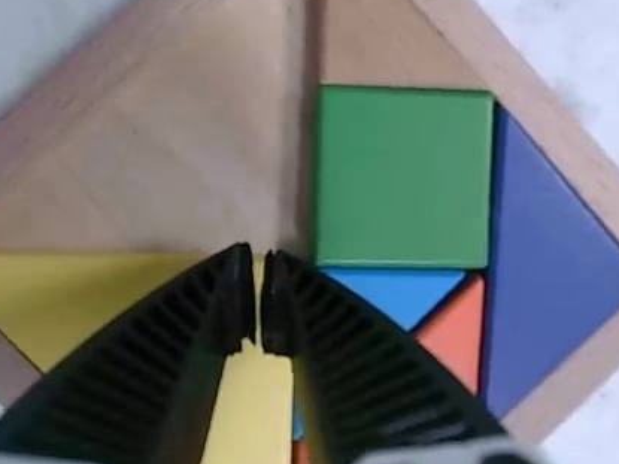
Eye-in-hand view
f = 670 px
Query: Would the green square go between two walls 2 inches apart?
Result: Yes
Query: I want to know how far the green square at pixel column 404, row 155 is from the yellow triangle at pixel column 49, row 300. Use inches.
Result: 2.9 inches
